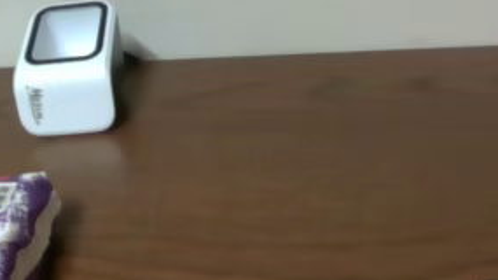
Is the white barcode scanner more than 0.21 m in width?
no
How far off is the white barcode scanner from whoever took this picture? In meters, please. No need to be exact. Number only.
0.49
